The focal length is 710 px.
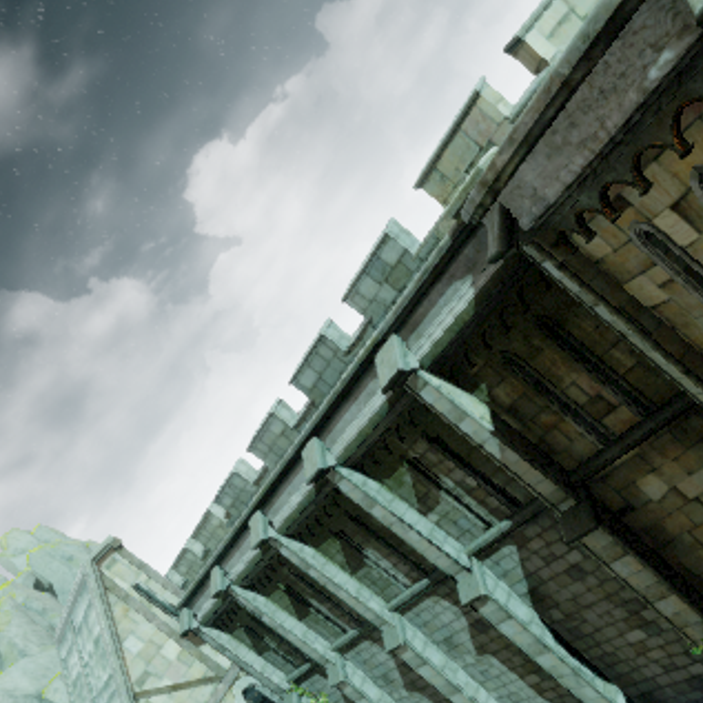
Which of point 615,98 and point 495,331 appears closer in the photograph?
point 615,98

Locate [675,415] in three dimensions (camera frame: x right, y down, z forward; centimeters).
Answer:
(530, 107, 1129)

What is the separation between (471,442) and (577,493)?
86.3 inches

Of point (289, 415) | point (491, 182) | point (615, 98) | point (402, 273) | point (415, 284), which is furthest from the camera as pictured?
point (289, 415)

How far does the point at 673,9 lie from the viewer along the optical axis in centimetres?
620

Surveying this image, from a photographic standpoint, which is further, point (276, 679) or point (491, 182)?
point (276, 679)

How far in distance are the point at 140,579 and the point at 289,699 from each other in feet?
21.5

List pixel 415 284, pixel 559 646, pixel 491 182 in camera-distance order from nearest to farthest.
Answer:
1. pixel 491 182
2. pixel 415 284
3. pixel 559 646

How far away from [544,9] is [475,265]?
545 centimetres

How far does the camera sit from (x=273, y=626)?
20.5m

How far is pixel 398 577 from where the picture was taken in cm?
1710

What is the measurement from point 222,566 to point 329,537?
4.77 meters

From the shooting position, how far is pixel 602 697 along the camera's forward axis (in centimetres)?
1452

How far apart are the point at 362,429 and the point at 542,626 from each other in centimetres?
609

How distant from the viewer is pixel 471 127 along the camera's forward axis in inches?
569

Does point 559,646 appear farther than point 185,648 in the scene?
No

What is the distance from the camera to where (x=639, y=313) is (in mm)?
9026

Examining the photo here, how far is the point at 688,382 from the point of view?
9206mm

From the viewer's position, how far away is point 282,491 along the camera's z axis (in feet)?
56.4

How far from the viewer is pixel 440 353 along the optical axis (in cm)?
1263

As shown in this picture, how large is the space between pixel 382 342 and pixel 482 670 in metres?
9.64

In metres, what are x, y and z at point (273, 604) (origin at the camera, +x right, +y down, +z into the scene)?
(-2.32, 7.63, 20.50)

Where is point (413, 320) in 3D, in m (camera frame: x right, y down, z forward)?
(1.13, -0.47, 12.80)
